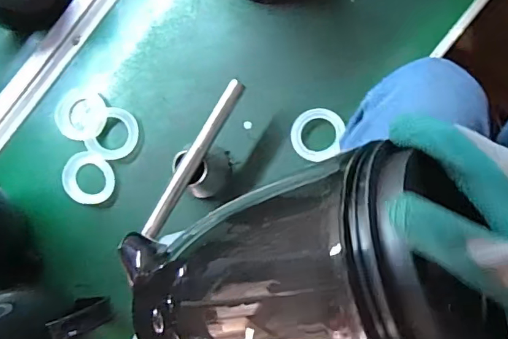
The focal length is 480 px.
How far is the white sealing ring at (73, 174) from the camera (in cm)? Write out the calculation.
Edge pixels: (61, 177), (115, 177)
Actual span: about 6.1 cm
Span in pixels = 115 - 61 = 54 px
Depth = focal length * actual span / span in pixels = 480 * 6.1 / 54 = 54.2 cm
